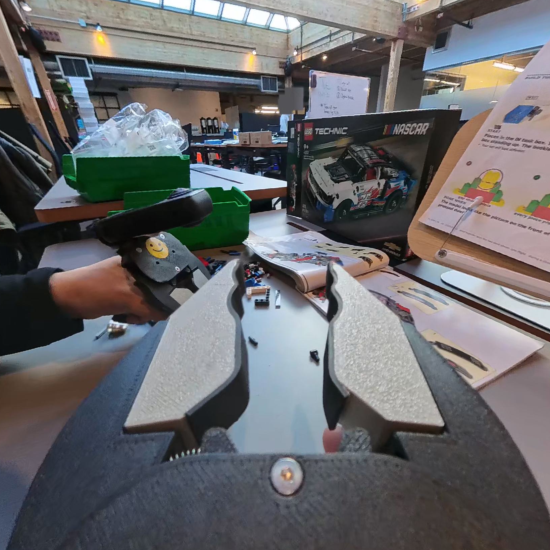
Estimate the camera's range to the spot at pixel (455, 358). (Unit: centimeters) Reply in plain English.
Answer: The camera is 30 cm from the spot at pixel (455, 358).
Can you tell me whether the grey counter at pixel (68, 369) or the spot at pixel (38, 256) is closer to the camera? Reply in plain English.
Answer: The grey counter at pixel (68, 369) sits closer.
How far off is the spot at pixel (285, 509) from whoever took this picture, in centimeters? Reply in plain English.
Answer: I'd say 4 cm.
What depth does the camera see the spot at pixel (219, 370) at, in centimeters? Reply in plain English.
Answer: It's about 7 cm away.
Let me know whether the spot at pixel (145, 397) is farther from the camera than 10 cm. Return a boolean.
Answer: False
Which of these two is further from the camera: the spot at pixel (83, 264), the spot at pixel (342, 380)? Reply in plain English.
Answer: Probably the spot at pixel (83, 264).
